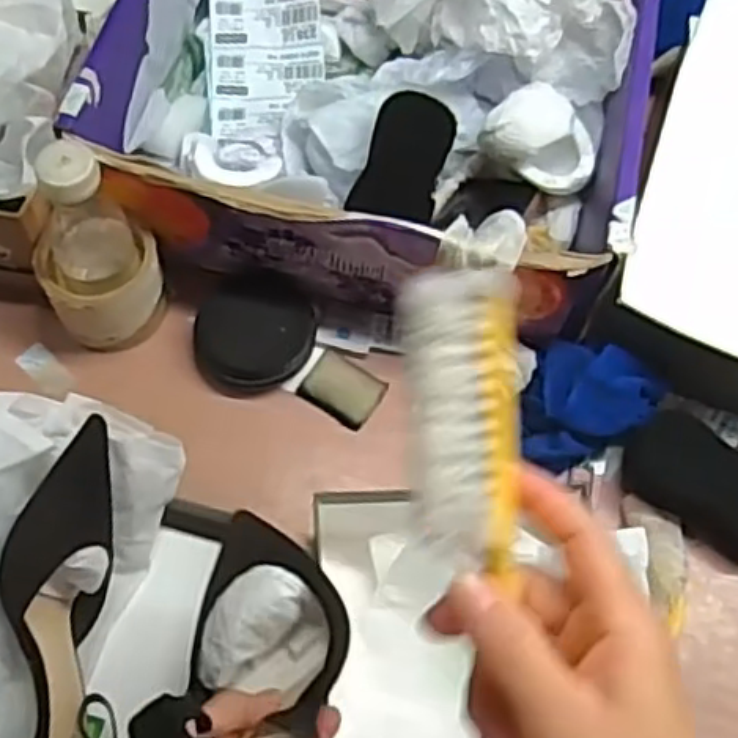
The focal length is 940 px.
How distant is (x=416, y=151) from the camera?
710 mm

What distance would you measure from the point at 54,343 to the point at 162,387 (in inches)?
3.83

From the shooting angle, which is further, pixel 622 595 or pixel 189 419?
pixel 189 419

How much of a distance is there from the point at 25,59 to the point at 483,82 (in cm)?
35.8

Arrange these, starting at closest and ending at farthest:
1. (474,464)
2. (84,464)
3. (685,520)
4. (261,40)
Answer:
(474,464)
(84,464)
(685,520)
(261,40)

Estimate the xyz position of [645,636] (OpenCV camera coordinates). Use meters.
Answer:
(0.091, 0.088, 0.321)

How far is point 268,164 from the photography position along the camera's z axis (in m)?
0.748

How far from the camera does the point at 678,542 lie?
680 mm

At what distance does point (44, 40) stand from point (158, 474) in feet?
1.123

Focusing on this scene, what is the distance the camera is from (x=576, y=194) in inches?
29.49

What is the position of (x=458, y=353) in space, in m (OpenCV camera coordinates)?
(0.031, -0.006, 0.333)

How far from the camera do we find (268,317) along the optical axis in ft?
2.371

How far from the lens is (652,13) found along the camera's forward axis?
0.717 m

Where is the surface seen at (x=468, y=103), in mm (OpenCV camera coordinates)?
(80, -216, 760)

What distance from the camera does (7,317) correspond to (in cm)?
74.3

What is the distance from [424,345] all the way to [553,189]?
0.439m

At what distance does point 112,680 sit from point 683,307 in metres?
0.523

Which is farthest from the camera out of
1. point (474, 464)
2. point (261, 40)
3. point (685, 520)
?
point (261, 40)

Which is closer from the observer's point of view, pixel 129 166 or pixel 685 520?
pixel 129 166

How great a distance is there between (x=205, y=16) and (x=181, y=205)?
0.255m

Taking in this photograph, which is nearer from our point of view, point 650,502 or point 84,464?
point 84,464

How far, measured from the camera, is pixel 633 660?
0.316 m

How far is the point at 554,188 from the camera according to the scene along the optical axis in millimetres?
735
